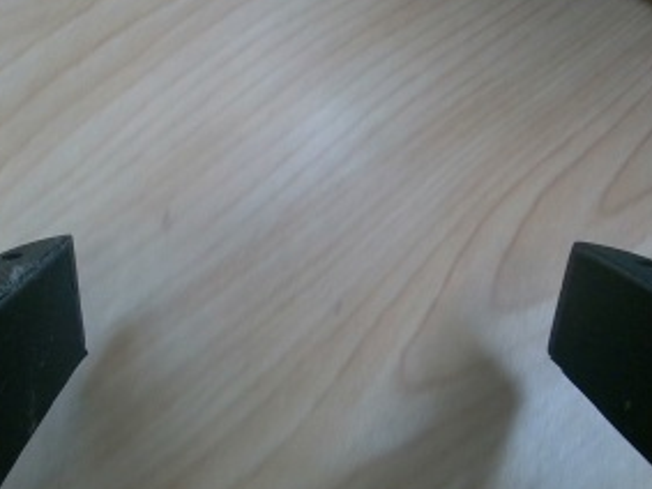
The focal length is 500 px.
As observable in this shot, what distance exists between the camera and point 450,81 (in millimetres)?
141

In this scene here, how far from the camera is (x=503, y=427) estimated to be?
4.13 inches

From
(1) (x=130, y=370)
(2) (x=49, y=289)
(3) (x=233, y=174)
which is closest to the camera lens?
(2) (x=49, y=289)

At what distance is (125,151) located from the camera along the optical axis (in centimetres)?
11.9

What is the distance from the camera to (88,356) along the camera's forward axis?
99 millimetres

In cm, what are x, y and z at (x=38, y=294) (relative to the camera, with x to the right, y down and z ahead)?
(-4.3, 0.7, 7.1)

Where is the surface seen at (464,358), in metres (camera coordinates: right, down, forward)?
(0.029, 0.024, 0.110)

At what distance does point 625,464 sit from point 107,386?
0.342 ft

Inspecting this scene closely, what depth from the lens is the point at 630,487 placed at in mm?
104

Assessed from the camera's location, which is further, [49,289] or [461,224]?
[461,224]

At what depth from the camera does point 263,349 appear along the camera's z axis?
0.104m

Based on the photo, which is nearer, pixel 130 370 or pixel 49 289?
pixel 49 289

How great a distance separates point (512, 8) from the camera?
0.156 m

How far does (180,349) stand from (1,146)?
7.0 centimetres

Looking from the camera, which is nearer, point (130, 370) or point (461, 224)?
point (130, 370)

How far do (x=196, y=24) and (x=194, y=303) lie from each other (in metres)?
0.083

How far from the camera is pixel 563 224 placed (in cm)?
12.6

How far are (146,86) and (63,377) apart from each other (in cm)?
8.1

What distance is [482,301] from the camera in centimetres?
11.5

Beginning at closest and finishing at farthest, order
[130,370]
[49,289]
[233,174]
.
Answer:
[49,289] → [130,370] → [233,174]

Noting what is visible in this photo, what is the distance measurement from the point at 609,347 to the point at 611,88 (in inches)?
3.66

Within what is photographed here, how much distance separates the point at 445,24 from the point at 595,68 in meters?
0.043

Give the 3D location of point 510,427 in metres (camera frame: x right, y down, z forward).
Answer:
(0.037, 0.037, 0.105)
